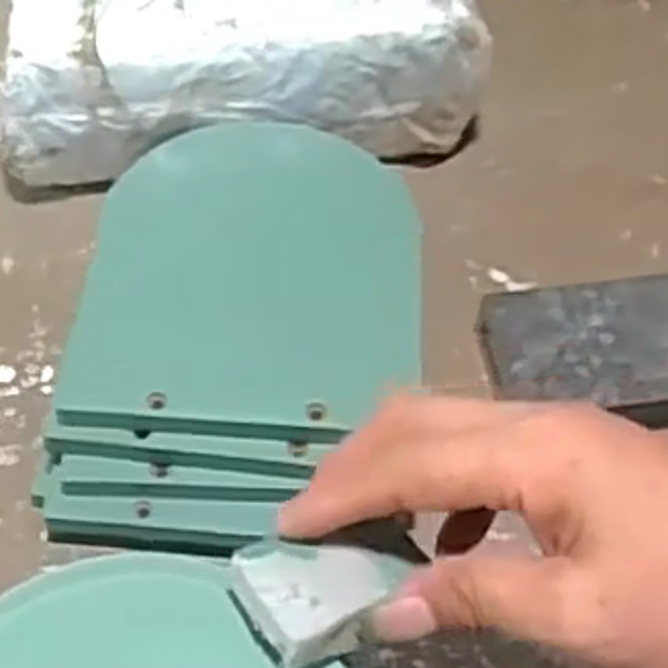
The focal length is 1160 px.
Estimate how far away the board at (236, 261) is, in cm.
51.0
